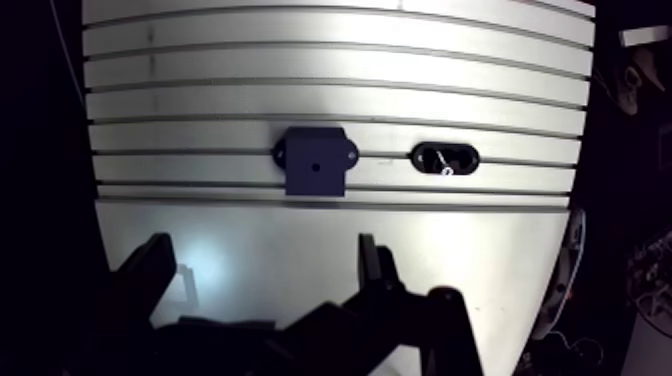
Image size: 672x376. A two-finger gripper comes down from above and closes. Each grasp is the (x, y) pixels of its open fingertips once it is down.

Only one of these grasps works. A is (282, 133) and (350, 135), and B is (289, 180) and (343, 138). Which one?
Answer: A

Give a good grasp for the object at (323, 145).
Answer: [[281, 159], [350, 159]]

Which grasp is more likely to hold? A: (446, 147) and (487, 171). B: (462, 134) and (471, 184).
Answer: B

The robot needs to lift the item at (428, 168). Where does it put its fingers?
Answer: [[459, 185], [462, 135]]

